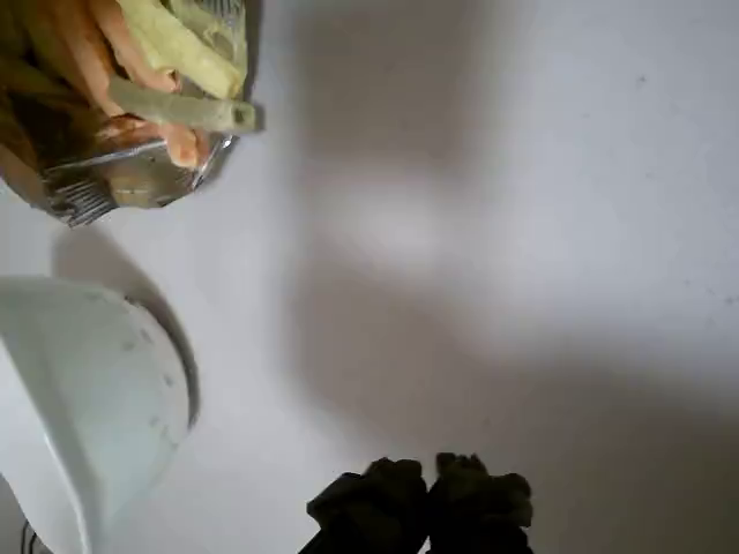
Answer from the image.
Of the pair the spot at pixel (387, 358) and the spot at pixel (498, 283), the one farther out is the spot at pixel (387, 358).
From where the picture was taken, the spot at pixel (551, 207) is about 5 inches away.
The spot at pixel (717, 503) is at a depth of 5 inches.
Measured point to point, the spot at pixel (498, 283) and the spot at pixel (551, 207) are 1 inch apart.
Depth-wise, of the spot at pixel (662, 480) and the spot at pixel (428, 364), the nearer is the spot at pixel (662, 480).
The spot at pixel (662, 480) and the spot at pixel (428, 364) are 3 inches apart.
